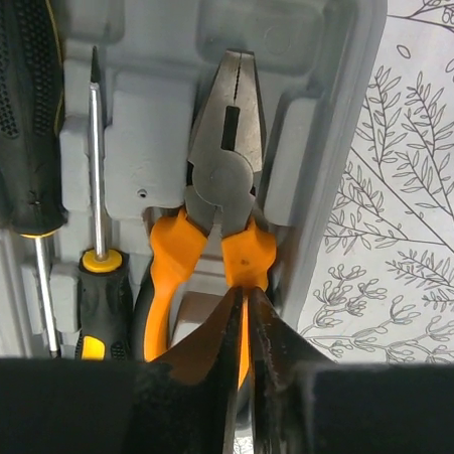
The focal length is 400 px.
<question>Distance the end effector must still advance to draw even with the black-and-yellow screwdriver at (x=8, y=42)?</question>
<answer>Roughly 0.028 metres.</answer>
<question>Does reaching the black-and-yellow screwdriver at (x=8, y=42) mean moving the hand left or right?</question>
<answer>Left.</answer>
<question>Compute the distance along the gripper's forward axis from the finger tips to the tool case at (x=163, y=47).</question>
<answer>Roughly 0.051 metres.</answer>
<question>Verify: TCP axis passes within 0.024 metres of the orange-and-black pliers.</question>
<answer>No.</answer>
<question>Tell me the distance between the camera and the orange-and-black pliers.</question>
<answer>Roughly 0.124 metres.</answer>
